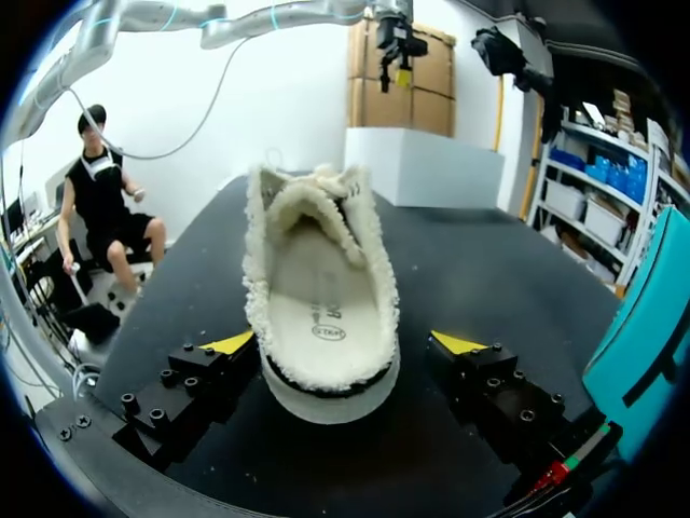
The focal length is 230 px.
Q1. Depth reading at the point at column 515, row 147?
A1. 56.9 inches

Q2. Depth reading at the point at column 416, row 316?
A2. 6.7 inches

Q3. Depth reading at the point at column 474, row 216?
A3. 16.0 inches

